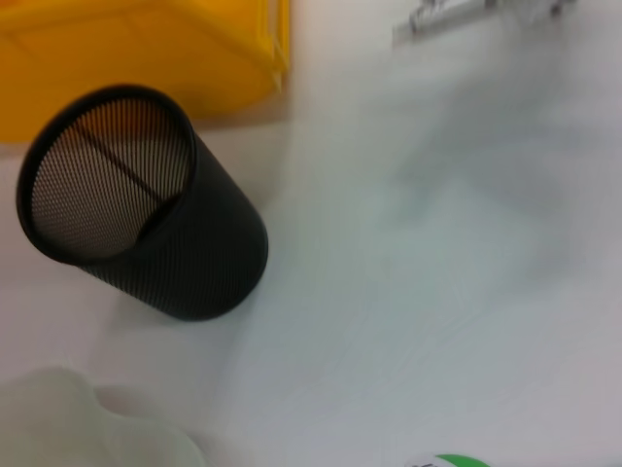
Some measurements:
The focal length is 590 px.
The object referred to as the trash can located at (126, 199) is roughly 125 mm long.
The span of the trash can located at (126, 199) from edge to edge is 74 mm.
